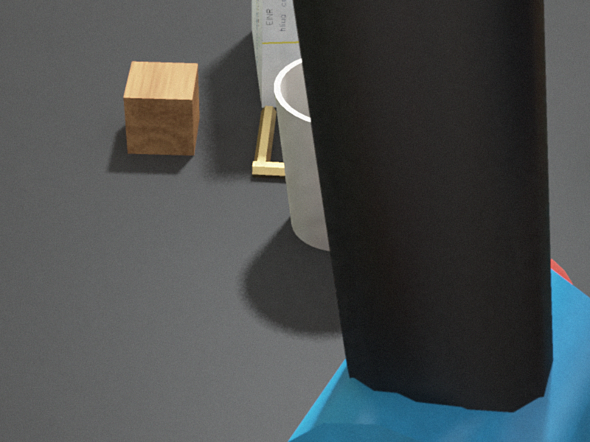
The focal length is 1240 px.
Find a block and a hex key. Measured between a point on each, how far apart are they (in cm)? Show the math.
Block: at (161, 108), depth ≈ 71.2 cm
Hex key: at (265, 148), depth ≈ 72.5 cm
Offset in the image plane ≈ 6.3 cm
Depth offset = 72.5 - 71.2 = 1.3 cm
Total distance = √(offset in the image plane² + depth offset²) = √(6.3² + 1.3²) = 6.4 cm
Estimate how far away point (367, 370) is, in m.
0.359
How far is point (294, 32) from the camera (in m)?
0.741
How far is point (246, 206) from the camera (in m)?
0.695
